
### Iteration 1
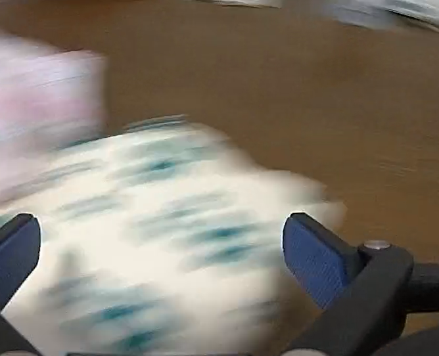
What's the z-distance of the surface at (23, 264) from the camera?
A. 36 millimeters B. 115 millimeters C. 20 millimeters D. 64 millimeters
B
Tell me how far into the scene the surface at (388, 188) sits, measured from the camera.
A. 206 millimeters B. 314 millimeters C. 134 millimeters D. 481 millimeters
B
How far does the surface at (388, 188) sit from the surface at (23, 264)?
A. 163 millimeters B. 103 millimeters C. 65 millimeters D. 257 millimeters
D

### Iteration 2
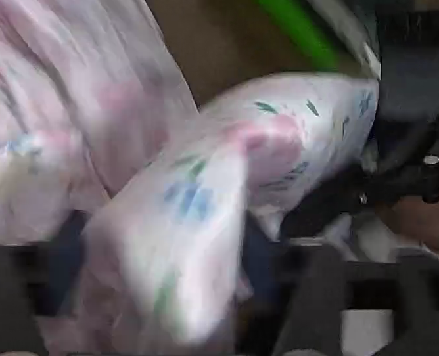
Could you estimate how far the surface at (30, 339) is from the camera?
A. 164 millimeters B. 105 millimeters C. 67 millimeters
C
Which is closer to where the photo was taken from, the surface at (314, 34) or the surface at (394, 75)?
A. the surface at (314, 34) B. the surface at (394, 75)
B
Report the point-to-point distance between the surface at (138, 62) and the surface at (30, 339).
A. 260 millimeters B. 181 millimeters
A

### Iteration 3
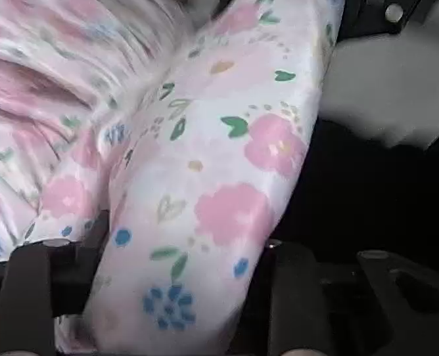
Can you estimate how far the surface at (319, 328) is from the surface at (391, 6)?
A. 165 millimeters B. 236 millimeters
A
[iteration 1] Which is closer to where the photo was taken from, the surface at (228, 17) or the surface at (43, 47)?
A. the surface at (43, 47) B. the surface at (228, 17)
A
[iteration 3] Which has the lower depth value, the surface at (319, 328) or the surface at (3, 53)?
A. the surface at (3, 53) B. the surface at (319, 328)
B
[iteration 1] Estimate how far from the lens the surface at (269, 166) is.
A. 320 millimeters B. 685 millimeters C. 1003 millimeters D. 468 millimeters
A
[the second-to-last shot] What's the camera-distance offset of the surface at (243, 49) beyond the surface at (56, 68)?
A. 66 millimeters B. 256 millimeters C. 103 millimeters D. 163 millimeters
D
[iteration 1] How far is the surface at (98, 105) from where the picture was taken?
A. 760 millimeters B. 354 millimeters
B
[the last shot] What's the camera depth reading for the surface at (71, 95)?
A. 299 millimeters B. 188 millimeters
B
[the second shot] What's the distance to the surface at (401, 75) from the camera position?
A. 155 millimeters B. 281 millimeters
B
